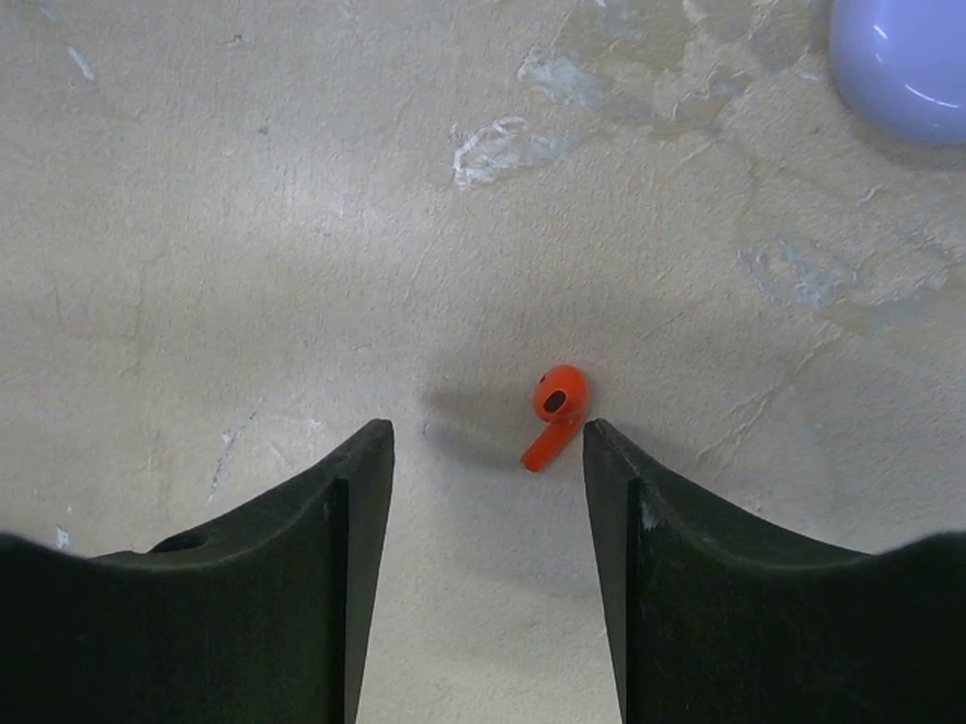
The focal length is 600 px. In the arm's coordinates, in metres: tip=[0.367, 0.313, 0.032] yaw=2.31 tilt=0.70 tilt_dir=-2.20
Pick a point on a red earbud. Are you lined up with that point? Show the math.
Red earbud: pixel (562, 398)
Where the gripper would land if lowered straight down: (498, 415)
Error right in the picture ≈ 0.018 m
Error up in the picture ≈ 0.009 m
Picture right, in the arm's axes = (cos(yaw), sin(yaw)) = (cos(2.31), sin(2.31)) = (-0.674, 0.739)
Picture up, in the arm's axes = (-sin(yaw), cos(yaw)) = (-0.739, -0.674)
Move = error right × picture right + error up × picture up = 0.018 × (-0.674, 0.739) + 0.009 × (-0.739, -0.674) = (-0.019, 0.007) m
New position = tip + move = (0.367, 0.313) + (-0.019, 0.007) = (0.348, 0.320) m
Distance to move = √((-0.019)² + 0.007²) = 0.02025 m
Lined up (within 0.02 m)? 0.02025 ≥ 0.02, so no
